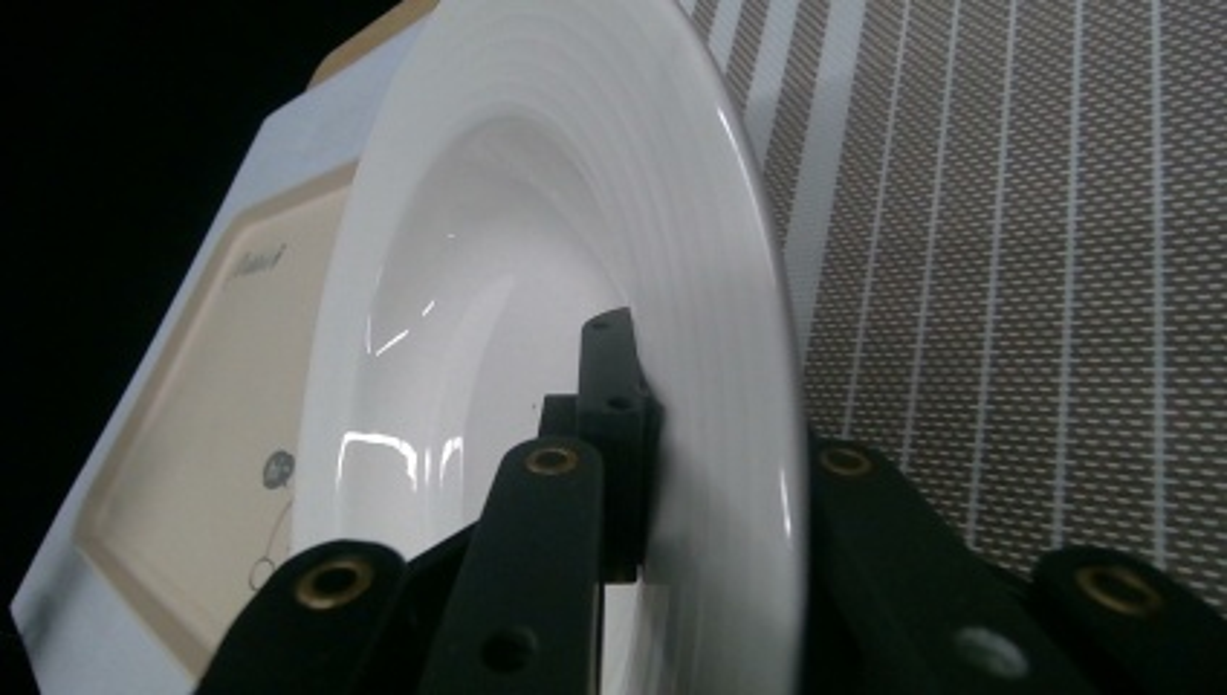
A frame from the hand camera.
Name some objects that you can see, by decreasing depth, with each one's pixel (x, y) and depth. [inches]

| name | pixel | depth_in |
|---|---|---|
| beige tray | [180, 516] | 14.0 |
| gray woven placemat | [1002, 224] | 5.2 |

